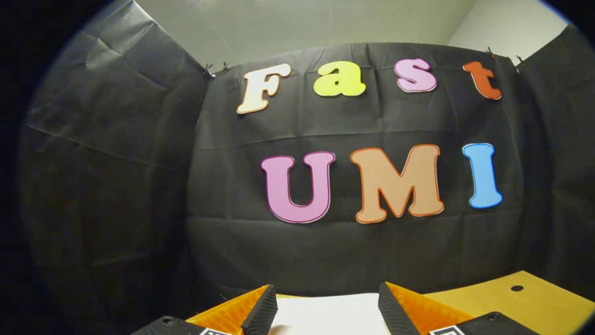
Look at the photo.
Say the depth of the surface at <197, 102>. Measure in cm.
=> 101.1 cm
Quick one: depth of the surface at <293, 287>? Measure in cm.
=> 74.1 cm
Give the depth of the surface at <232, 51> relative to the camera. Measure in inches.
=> 78.0 in
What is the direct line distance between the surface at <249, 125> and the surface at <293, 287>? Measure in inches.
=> 32.5 in
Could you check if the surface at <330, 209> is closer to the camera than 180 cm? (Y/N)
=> Y
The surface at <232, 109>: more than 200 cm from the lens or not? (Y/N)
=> N
